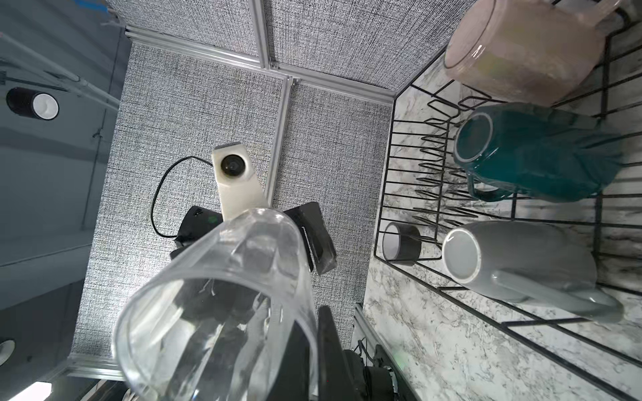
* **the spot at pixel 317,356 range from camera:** 7.2 centimeters
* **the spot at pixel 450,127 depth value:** 48.7 centimeters
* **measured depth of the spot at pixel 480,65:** 24.4 centimeters
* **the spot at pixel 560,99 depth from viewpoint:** 26.4 centimeters
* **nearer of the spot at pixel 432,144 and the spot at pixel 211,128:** The spot at pixel 432,144
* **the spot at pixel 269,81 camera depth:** 84.9 centimeters
